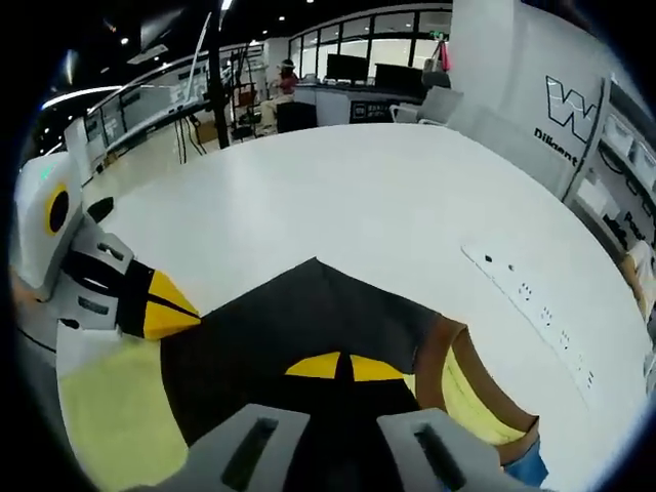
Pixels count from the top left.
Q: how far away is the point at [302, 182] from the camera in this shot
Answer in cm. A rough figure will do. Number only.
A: 28
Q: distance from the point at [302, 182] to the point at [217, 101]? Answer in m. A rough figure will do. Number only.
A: 0.51
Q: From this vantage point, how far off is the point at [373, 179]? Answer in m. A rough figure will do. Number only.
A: 0.29
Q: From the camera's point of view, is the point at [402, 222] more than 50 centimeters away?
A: No
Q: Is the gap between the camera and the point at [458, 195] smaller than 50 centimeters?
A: Yes
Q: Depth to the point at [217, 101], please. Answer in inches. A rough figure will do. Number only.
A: 17
